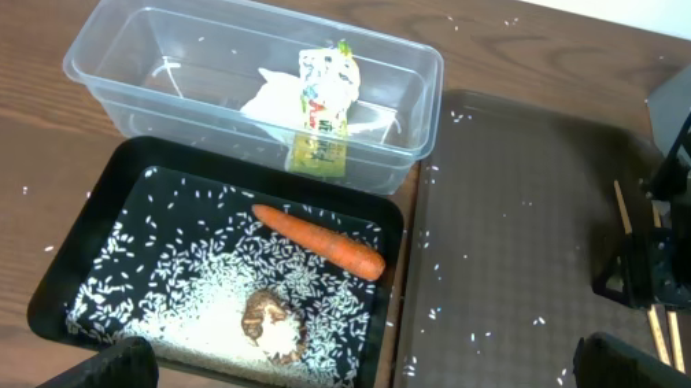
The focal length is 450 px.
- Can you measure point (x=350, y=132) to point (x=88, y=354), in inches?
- about 12.5 inches
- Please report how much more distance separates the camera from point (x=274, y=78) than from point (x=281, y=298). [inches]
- about 3.7 inches
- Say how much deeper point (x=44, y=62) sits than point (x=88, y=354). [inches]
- about 4.8 inches
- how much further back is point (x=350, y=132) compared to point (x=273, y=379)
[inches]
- about 4.8 inches
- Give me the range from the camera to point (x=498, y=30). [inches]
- about 23.6 inches
